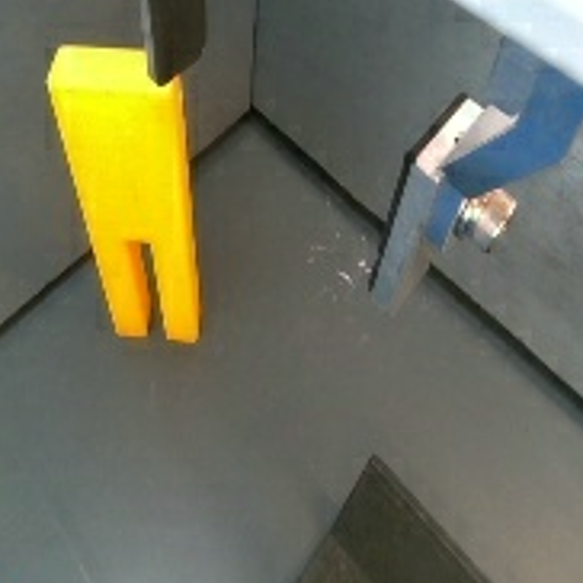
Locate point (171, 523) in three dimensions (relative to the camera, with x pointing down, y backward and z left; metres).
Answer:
(0.094, -0.270, 0.065)

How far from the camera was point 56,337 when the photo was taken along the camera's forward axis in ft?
1.014

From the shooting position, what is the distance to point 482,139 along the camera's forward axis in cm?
10.1

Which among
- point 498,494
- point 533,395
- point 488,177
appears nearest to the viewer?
point 488,177

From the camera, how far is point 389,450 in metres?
0.299

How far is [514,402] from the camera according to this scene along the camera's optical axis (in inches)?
12.57

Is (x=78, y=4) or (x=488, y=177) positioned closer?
(x=488, y=177)

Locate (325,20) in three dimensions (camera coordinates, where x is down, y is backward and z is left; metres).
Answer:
(-0.151, -0.370, -0.025)

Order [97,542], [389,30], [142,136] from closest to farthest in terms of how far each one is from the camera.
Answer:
[142,136] < [97,542] < [389,30]

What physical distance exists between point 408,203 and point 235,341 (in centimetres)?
21.6

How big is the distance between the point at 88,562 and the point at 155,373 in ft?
0.285

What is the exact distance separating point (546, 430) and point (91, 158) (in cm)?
27.8

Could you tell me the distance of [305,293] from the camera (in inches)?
13.39

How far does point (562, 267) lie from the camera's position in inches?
12.36

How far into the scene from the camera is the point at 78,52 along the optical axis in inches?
7.85

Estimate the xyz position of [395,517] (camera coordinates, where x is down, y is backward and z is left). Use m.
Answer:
(0.082, -0.253, -0.050)

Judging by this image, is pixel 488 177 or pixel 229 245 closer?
pixel 488 177

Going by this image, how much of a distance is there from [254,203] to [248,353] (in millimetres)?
95

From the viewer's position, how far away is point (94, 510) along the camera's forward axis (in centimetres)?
26.8

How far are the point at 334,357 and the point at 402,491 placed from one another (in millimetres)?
85

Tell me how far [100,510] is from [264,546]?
0.090 metres

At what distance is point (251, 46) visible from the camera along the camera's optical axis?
394 mm

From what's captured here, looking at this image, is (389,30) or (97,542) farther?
(389,30)
